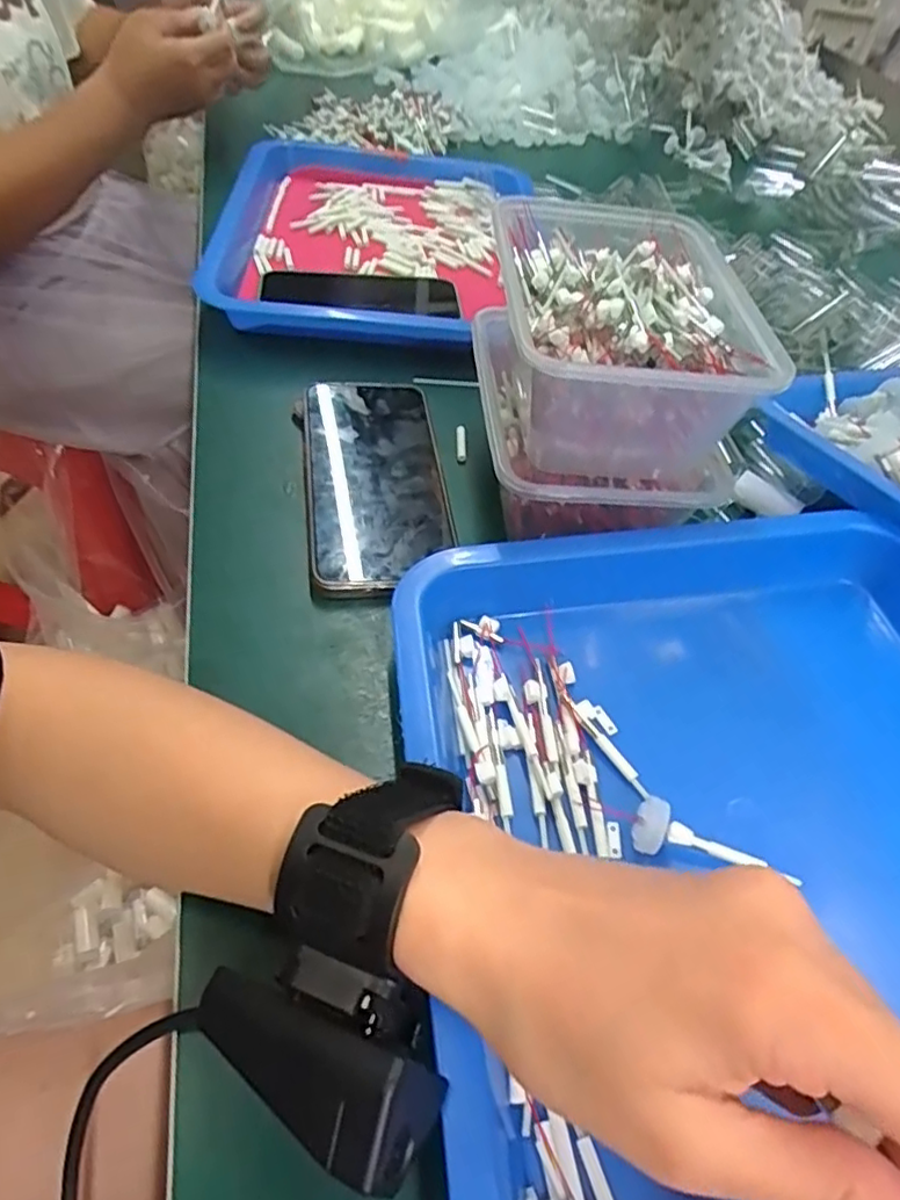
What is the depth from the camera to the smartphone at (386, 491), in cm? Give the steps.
Opposite edges: (377, 384), (377, 597)
Physical size across the view ≈ 12.0 cm
Size in pixels = 597 - 384 = 213 px
Focal length ≈ 690 px
Distance = focal length * physical size / size in pixels = 690 * 12.0 / 213 = 38.9 cm
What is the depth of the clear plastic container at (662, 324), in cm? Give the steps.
Opposite edges: (516, 367), (795, 367)
Physical size across the view ≈ 14.4 cm
Size in pixels = 795 - 516 = 279 px
Distance = focal length * physical size / size in pixels = 690 * 14.4 / 279 = 35.6 cm
